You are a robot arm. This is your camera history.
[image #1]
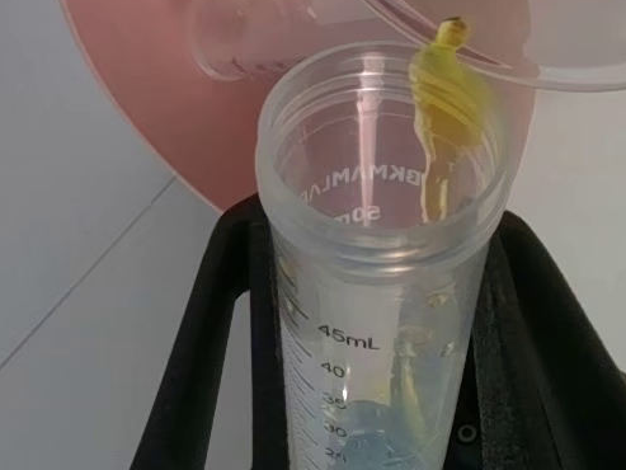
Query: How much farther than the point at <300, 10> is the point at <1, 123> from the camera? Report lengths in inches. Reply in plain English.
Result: How much farther the point at <1, 123> is than the point at <300, 10> from the camera: 3 in.
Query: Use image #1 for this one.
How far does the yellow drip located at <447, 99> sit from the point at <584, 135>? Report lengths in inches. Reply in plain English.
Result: From the point at <584, 135> to the yellow drip located at <447, 99> it is 7 in.
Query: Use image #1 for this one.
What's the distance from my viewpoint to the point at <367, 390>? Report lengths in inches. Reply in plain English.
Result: Judging by eye, the point at <367, 390> is 5 in from the camera.
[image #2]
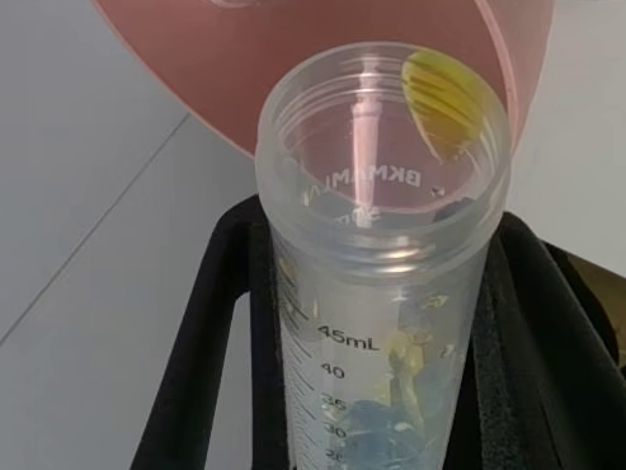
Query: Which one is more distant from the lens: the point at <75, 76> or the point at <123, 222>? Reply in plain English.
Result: Checking the point at <75, 76> against the point at <123, 222>, the farther from the camera turns out to be the point at <123, 222>.
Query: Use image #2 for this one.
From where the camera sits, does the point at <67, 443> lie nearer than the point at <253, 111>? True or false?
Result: false
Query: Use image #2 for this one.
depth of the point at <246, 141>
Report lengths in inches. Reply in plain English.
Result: The distance from the camera to the point at <246, 141> comes out to 11 in.
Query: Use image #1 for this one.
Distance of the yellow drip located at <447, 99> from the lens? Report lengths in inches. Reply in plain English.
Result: The distance from the camera to the yellow drip located at <447, 99> comes out to 5 in.
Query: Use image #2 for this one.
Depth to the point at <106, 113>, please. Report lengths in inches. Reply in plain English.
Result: The depth at the point at <106, 113> is 15 in.
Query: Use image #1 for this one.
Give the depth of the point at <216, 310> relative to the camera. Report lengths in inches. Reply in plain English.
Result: From where the picture was taken, the point at <216, 310> is about 4 in away.
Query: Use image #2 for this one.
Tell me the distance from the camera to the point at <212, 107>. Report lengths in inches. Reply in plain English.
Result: The point at <212, 107> is at a depth of 11 in.
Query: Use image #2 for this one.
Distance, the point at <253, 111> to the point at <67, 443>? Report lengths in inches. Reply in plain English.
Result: A string stretched from the point at <253, 111> to the point at <67, 443> would measure 11 in.
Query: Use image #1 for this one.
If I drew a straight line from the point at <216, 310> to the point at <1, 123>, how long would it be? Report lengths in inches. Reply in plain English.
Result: A string stretched from the point at <216, 310> to the point at <1, 123> would measure 10 in.
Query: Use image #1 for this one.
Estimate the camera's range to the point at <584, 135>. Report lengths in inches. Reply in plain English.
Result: Judging by eye, the point at <584, 135> is 11 in from the camera.
